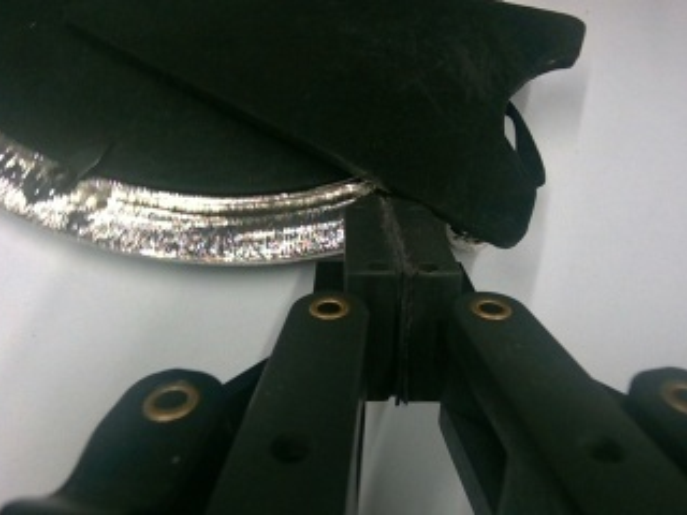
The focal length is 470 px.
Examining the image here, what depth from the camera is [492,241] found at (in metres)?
0.100

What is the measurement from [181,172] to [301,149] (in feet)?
0.089

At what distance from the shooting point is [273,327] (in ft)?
0.334

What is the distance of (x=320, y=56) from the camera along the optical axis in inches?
4.72

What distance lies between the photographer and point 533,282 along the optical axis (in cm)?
11.2

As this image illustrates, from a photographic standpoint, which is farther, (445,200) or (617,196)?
(617,196)

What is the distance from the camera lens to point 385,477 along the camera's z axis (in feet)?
0.314

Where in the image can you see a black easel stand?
(329, 86)

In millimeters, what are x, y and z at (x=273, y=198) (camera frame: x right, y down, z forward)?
(-15, -13, 102)

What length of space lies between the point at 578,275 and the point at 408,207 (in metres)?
0.048

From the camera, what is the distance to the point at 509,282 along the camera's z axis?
0.346 feet

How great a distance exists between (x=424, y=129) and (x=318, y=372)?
68mm

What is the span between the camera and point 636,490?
4.4 cm

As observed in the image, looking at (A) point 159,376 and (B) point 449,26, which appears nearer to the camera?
(A) point 159,376

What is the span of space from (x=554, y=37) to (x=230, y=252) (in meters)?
0.104

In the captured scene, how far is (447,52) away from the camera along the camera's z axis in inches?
4.73

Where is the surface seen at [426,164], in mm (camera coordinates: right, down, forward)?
(19, -21, 104)
